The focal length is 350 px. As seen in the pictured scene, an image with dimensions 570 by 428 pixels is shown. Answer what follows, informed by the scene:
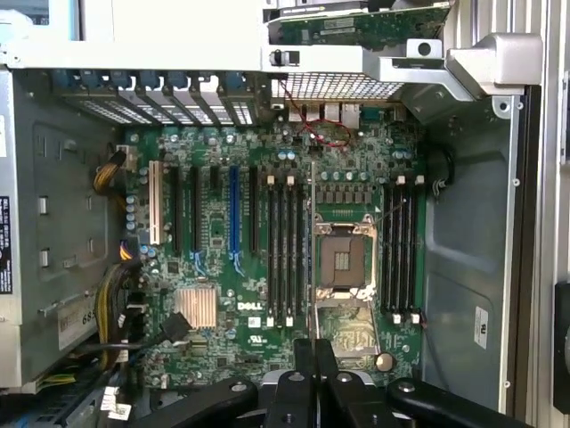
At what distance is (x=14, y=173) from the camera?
22.5 centimetres

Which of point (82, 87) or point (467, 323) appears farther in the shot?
point (467, 323)

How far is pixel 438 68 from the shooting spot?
0.24 m

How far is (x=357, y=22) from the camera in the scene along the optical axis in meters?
0.32

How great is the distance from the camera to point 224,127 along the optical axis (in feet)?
1.22

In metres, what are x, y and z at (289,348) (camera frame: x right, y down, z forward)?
(0.006, 0.144, 0.388)

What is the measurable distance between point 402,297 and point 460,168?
0.15 meters

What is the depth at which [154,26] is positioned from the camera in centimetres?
38.0

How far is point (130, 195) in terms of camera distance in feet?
1.20

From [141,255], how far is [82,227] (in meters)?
0.07

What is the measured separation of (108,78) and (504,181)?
30.1cm

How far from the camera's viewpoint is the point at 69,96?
0.860ft

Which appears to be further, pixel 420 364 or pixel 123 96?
pixel 420 364

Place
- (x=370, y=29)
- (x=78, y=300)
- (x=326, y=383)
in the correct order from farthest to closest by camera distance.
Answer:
(x=370, y=29)
(x=78, y=300)
(x=326, y=383)

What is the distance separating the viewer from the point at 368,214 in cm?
38.1

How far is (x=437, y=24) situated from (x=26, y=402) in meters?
0.51

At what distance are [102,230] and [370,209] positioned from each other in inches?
10.81

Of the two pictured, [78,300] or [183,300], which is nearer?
[78,300]

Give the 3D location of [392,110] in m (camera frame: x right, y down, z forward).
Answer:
(0.111, -0.111, 0.359)

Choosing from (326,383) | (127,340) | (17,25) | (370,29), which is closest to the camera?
(326,383)

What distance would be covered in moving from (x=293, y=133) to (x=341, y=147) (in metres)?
0.05

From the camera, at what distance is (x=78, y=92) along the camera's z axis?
0.26 metres

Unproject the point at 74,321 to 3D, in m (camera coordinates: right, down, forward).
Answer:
(-0.178, 0.088, 0.295)
